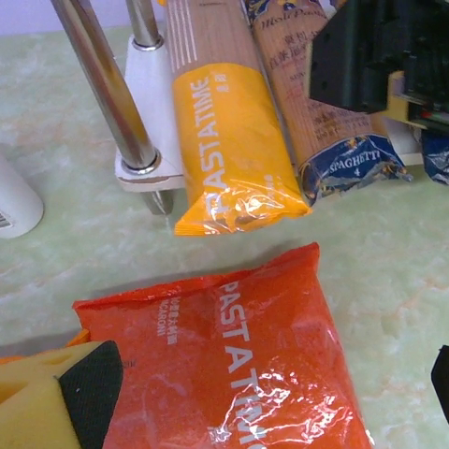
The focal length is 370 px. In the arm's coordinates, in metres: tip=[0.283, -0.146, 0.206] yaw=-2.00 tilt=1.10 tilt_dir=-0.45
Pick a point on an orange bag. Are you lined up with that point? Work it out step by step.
Orange bag: at (234, 364)
Where the gripper would land if it went straight down: (269, 408)
Offset right in the image ≈ -0.021 m
Offset up in the image ≈ 0.022 m
Image right, in the arm's axes = (cos(yaw), sin(yaw)) = (cos(-2.00), sin(-2.00)) = (-0.416, -0.909)
Image up, in the arm's axes = (-sin(yaw), cos(yaw)) = (0.909, -0.416)
Move = offset right × image right + offset up × image up = -0.021 × (-0.416, -0.909) + 0.022 × (0.909, -0.416) = (0.029, 0.010) m
New position = tip + move = (0.283, -0.146) + (0.029, 0.010) = (0.312, -0.136) m
Distance to move = √(0.029² + 0.010²) = 0.031 m
Lined up (within 0.02 m)? 0.031 ≥ 0.02, so no
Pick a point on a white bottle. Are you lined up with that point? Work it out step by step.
White bottle: at (9, 208)
Where the gripper would land if it went straight down: (269, 408)
Offset right in the image ≈ -0.215 m
Offset up in the image ≈ 0.143 m
Image right, in the arm's axes = (cos(yaw), sin(yaw)) = (cos(-2.00), sin(-2.00)) = (-0.416, -0.909)
Image up, in the arm's axes = (-sin(yaw), cos(yaw)) = (0.909, -0.416)
Move = offset right × image right + offset up × image up = -0.215 × (-0.416, -0.909) + 0.143 × (0.909, -0.416) = (0.219, 0.136) m
New position = tip + move = (0.283, -0.146) + (0.219, 0.136) = (0.502, -0.010) m
Distance to move = √(0.219² + 0.136²) = 0.258 m
Lined up (within 0.02 m)? 0.258 ≥ 0.02, so no
